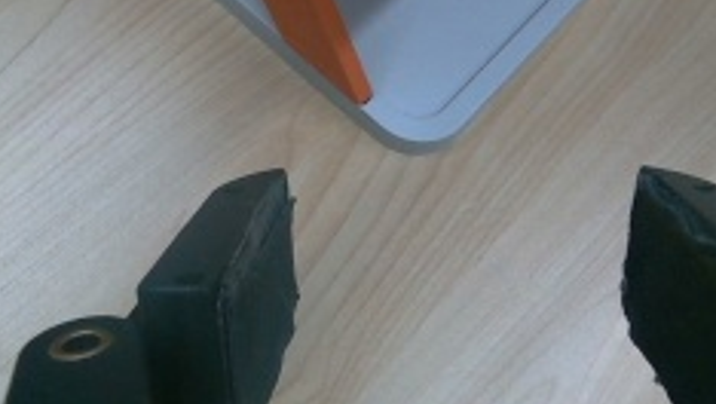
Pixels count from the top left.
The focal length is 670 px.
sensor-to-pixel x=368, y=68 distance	24.9 cm
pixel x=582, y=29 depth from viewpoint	27.4 cm
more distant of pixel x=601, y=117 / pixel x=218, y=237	pixel x=601, y=117
